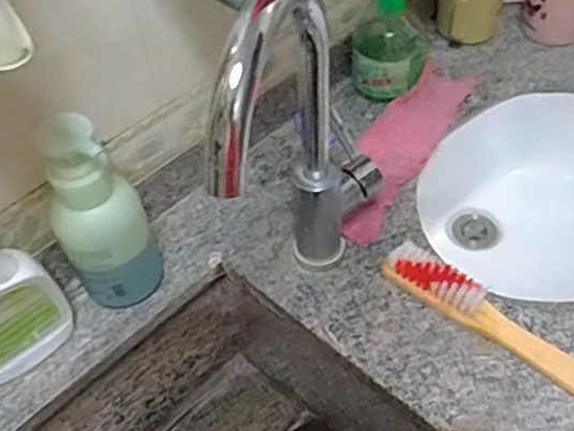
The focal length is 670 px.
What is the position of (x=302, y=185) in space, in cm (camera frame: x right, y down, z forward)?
(1.4, -2.6, 59.1)

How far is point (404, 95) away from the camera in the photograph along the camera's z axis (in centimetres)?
85.5

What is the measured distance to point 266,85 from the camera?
30.19 inches

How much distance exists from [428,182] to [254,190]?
0.967ft

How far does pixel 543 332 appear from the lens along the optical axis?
0.611 m

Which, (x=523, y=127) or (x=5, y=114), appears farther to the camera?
(x=523, y=127)

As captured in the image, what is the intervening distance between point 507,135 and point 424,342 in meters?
0.405

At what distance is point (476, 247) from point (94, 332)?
0.525 metres

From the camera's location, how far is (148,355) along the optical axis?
2.310 feet

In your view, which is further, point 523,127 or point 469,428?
point 523,127

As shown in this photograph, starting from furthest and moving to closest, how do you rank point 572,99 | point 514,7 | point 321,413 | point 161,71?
point 514,7
point 572,99
point 321,413
point 161,71

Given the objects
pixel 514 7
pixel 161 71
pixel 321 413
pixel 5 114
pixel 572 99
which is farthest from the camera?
pixel 514 7

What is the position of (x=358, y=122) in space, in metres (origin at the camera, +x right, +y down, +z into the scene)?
(0.088, -0.115, 0.831)

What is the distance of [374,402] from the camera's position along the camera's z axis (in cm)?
63.1

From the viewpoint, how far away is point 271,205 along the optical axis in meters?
0.738

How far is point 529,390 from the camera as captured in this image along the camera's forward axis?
0.574 meters

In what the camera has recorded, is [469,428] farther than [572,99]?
No

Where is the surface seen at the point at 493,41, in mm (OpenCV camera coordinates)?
(287, -241, 924)

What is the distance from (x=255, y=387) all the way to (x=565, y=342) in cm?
37.7

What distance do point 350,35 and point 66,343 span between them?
0.488 m

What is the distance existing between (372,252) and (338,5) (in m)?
0.317

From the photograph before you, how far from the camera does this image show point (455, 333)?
618 millimetres

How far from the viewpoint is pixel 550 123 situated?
880mm
